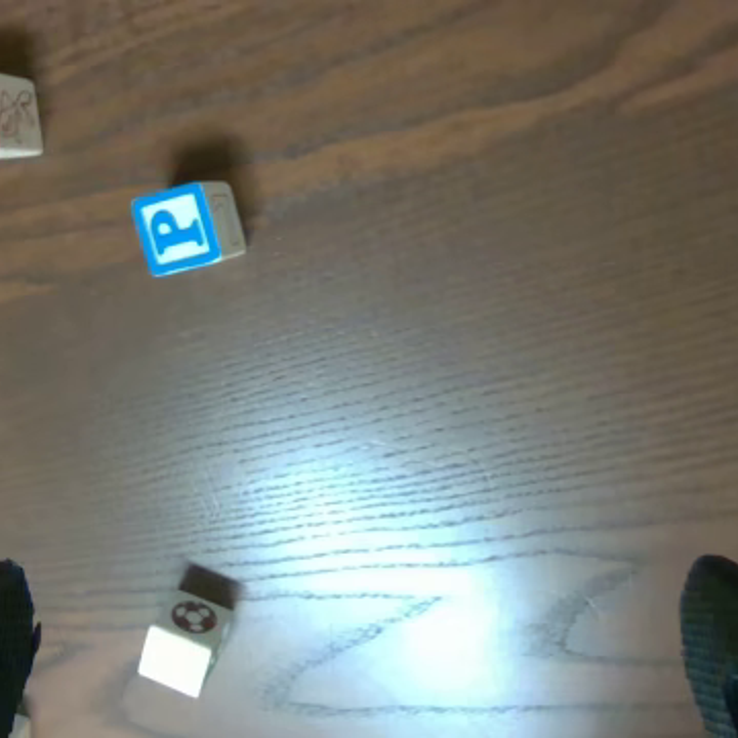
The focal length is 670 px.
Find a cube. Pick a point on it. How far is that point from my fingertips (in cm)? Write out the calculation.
Where the fingertips would meet: pixel (345, 610), depth: about 9.5 cm
Cube: pixel (185, 216), depth: about 24.5 cm
Ahead = object depth - fingertip depth = 24.5 - 9.5 = 15.0 cm
Right of the fingertips: about -5.9 cm
Down from the fingertips: about -9.0 cm
Total distance = sqrt(ahead^2 + right^2 + down^2) = sqrt(15.0^2 + (-5.9)^2 + (-9.0)^2) = 18.5 cm
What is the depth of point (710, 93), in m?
0.229
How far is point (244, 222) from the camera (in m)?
0.273
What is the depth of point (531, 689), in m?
0.306
